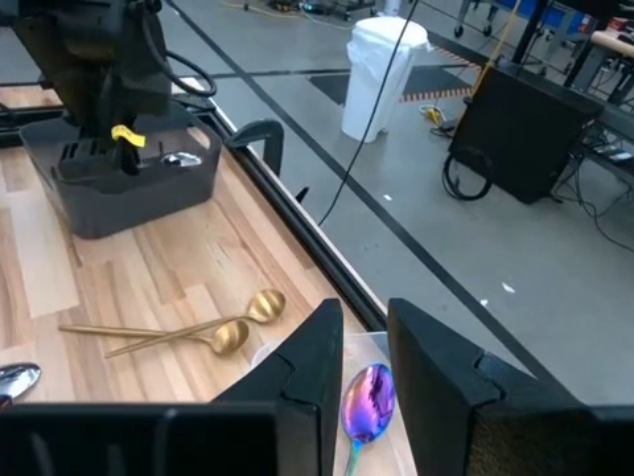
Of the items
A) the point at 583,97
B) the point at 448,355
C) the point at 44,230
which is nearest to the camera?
the point at 448,355

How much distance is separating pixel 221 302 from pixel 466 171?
7.360 ft

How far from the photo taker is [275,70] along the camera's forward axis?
3061mm

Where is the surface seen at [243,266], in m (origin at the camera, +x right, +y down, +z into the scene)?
(-0.085, 0.033, 0.504)

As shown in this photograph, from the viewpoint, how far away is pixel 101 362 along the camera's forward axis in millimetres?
386

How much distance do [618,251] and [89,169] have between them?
2.490m

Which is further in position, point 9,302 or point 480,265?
point 480,265

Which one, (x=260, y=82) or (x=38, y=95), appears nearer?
(x=38, y=95)

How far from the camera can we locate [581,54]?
7.461 feet

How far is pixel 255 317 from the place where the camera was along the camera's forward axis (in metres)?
0.450

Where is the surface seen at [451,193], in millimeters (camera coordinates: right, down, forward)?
(713, -235, 2260)

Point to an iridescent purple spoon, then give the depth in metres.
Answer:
(369, 396), 0.359 metres

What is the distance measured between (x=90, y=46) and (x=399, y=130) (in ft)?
8.251

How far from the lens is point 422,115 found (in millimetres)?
2942

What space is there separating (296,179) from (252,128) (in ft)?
4.775

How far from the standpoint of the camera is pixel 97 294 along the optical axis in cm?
43.8

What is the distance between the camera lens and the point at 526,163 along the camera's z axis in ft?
7.184

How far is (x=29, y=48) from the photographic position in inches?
14.96
